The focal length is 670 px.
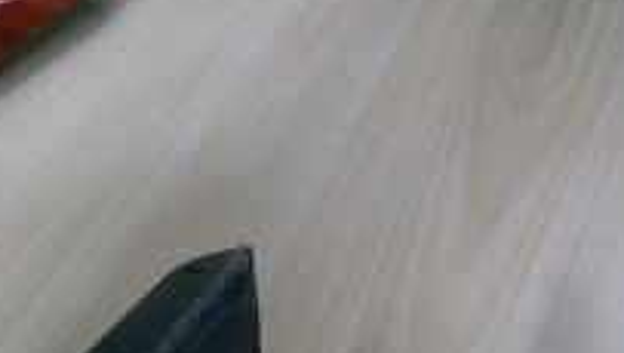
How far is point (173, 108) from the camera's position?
169 millimetres

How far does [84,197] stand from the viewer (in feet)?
0.51

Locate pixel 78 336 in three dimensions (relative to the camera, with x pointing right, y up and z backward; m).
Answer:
(-0.044, -0.031, -0.135)

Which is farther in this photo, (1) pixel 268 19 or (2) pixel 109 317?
(1) pixel 268 19

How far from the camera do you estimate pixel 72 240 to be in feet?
0.49

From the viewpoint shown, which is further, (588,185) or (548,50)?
(548,50)

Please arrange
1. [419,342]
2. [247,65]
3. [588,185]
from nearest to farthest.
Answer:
[419,342] → [588,185] → [247,65]

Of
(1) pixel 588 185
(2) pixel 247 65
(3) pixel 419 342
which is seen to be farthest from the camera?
(2) pixel 247 65

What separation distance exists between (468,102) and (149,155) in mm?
78

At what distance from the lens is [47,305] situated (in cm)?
14.0

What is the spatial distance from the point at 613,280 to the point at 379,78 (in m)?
0.08

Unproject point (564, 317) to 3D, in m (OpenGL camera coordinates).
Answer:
(0.053, -0.030, -0.132)

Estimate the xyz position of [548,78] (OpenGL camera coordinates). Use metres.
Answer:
(0.063, 0.026, -0.173)

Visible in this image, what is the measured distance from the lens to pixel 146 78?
0.574ft

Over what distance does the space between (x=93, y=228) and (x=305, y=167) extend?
4.7 cm

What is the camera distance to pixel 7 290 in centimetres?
14.2

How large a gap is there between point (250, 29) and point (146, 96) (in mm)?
33

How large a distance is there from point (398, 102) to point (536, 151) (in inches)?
1.44

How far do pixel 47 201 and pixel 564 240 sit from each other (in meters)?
0.11

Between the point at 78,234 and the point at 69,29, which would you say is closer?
the point at 78,234

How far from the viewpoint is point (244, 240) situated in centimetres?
14.6

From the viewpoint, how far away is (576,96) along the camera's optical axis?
169 mm

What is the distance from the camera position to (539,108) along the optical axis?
0.546 feet
